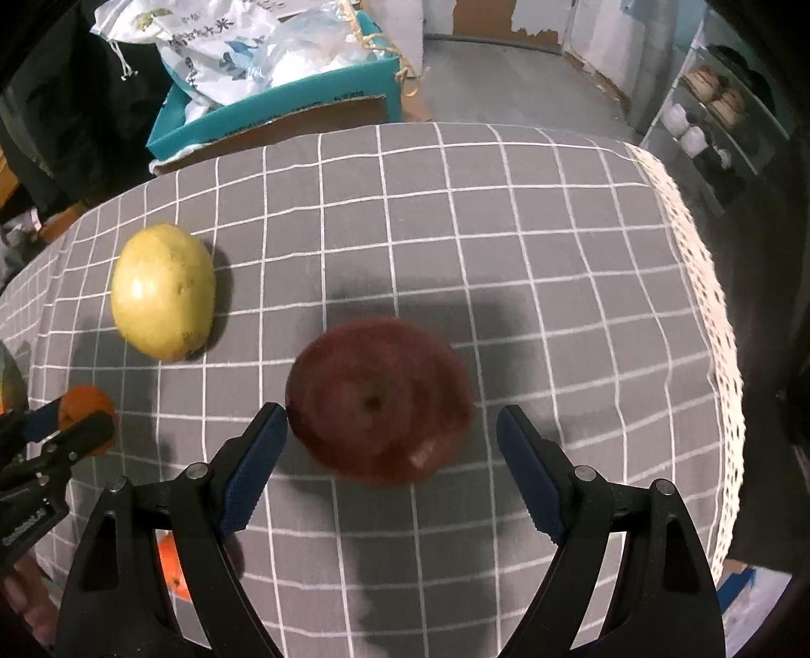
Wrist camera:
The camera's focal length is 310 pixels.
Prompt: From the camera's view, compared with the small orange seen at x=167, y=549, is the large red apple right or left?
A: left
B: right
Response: B: right

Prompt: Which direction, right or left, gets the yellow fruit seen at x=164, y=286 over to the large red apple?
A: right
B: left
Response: A: right

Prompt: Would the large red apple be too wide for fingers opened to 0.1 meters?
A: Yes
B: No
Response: B: No

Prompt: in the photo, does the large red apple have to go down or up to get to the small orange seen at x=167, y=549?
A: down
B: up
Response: A: down

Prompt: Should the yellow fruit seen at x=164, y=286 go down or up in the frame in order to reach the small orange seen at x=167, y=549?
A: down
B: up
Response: A: down

